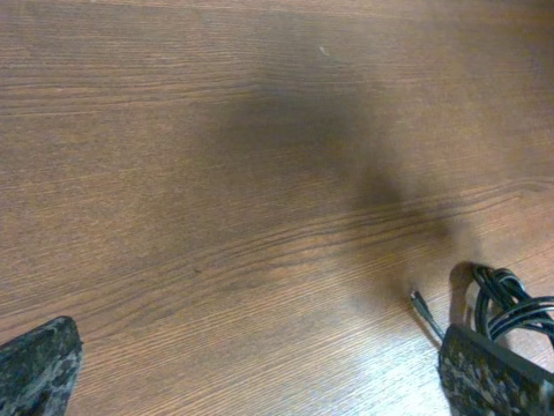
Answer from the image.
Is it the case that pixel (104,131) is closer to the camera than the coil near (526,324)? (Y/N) Y
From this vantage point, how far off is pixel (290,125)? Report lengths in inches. 14.8
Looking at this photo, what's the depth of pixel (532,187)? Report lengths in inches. 20.4
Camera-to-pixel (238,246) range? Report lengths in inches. 12.4
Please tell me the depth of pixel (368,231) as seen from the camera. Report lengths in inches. 14.8
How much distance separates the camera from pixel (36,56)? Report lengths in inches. 11.4
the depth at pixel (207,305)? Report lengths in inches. 11.4
